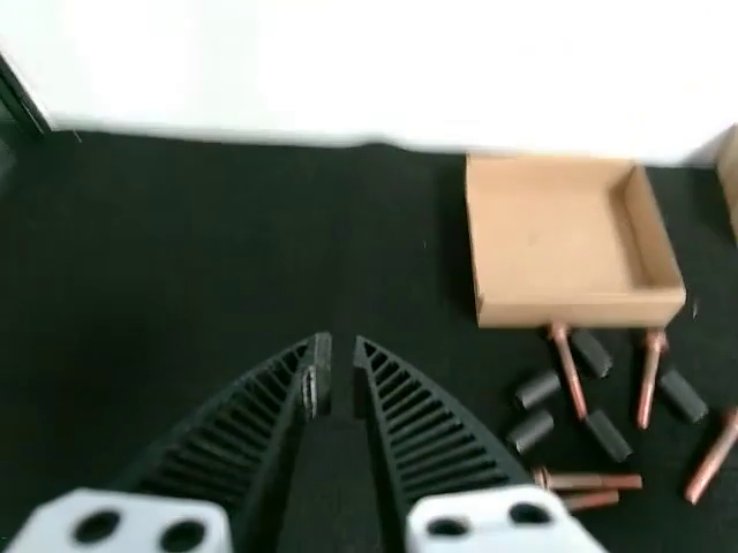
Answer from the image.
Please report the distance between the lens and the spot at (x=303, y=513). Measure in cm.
33.0 cm
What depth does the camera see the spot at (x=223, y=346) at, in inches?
15.6 in
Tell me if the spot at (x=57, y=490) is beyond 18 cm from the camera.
yep
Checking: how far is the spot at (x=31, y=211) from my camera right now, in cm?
46.6 cm
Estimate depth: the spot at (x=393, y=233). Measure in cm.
44.4 cm
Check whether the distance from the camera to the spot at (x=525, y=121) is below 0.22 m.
nope
